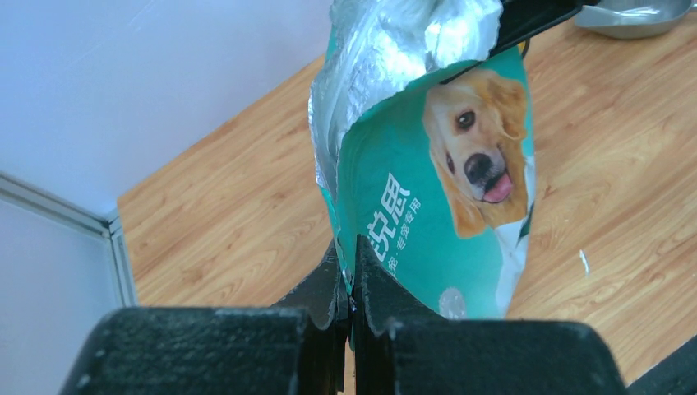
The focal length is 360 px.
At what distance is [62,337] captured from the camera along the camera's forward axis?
513 mm

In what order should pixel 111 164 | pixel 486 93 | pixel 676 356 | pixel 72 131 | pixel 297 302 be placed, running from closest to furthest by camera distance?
pixel 297 302, pixel 486 93, pixel 676 356, pixel 72 131, pixel 111 164

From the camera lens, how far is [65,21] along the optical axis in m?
0.487

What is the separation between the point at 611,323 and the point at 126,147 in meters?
0.786

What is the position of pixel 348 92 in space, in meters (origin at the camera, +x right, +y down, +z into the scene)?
(-0.003, -0.043, 0.140)

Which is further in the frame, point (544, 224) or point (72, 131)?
point (72, 131)

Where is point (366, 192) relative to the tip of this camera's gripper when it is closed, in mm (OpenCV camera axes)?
(6, -21, 8)

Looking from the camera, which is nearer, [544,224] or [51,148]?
[544,224]

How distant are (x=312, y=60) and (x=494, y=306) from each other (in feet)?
2.057

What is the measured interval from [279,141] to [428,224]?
0.502 meters

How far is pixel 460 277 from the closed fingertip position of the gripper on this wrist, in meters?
0.103

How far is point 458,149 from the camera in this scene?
0.216 meters

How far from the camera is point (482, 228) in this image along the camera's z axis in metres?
0.235

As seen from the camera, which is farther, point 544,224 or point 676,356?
point 544,224

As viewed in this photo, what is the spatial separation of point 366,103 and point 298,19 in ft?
1.977

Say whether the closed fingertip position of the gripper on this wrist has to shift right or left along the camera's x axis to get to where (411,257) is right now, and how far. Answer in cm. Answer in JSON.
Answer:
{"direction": "right", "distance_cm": 3.1}

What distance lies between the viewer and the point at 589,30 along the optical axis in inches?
22.05

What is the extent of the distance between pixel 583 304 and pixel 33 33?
30.63 inches

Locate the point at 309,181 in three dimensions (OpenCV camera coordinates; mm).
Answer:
(-75, -32, 588)

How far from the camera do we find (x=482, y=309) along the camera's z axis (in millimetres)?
239

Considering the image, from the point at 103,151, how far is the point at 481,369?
76.7 centimetres

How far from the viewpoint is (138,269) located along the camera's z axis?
0.611 m

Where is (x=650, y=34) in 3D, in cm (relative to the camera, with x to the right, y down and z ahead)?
(43.4, -24.5, 51.6)

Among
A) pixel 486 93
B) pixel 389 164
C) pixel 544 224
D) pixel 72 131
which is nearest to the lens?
pixel 389 164

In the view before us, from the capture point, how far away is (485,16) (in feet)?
0.498

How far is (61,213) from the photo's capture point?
64.4cm

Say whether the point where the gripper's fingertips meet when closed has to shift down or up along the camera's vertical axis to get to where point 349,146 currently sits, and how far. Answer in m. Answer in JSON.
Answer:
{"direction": "up", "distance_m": 0.039}
